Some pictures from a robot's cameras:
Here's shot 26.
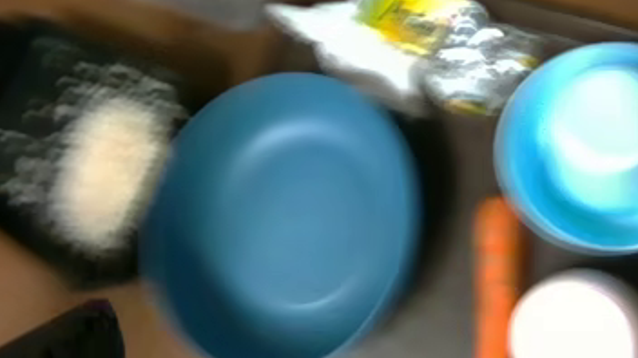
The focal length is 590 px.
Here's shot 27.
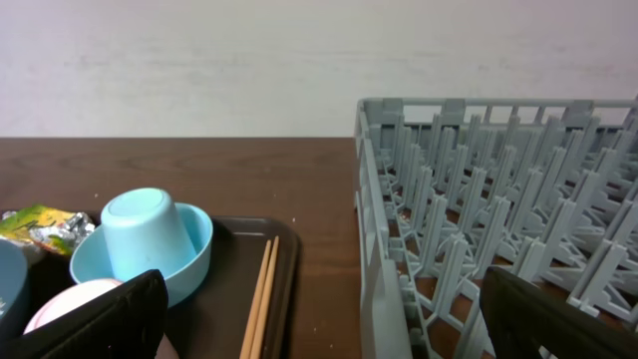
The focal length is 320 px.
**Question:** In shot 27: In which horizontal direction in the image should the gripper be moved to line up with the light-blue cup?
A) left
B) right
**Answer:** A

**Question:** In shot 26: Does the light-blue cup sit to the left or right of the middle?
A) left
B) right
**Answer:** B

